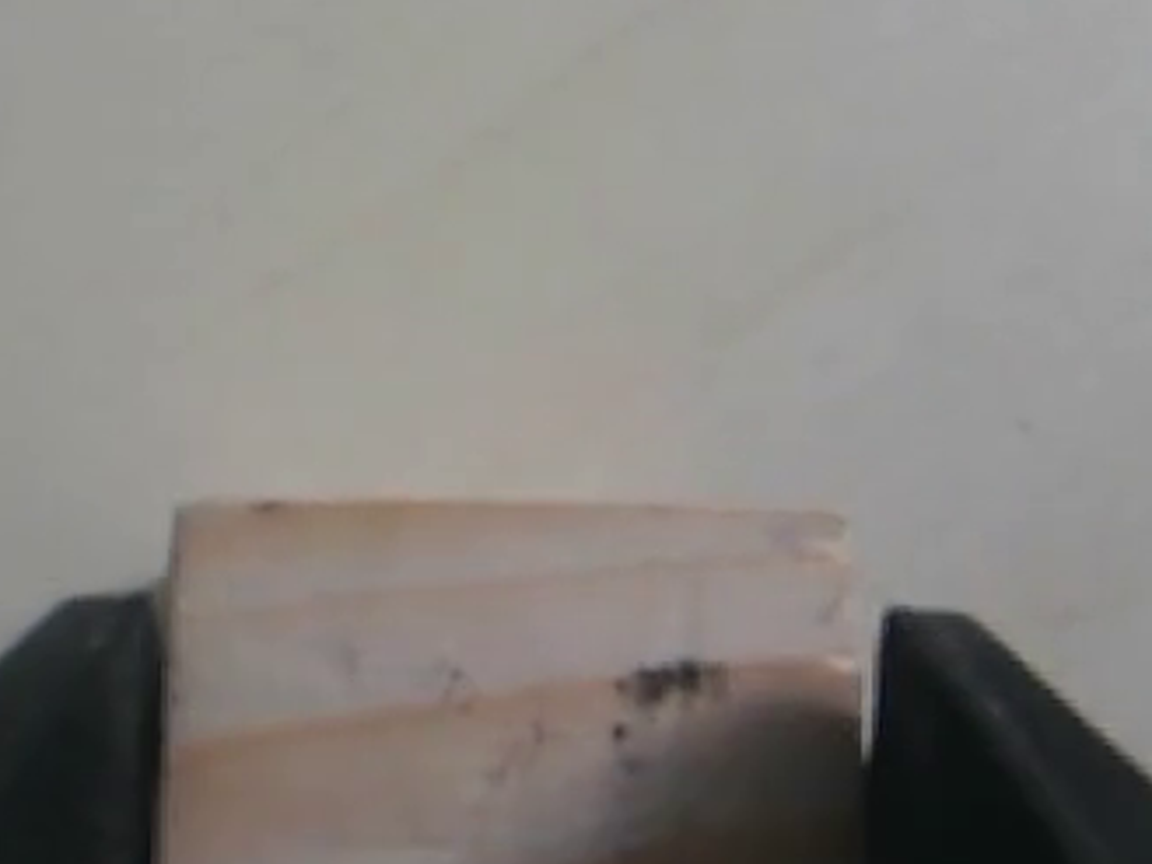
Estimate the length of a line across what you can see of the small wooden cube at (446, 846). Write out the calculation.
Physical size ~ 3.6 cm
Endpoints: (159, 846), (863, 846)
Size in pixels = 863 - 159 = 704 px
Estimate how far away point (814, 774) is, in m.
0.096
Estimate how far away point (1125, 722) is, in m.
0.176
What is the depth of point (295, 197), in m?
0.175
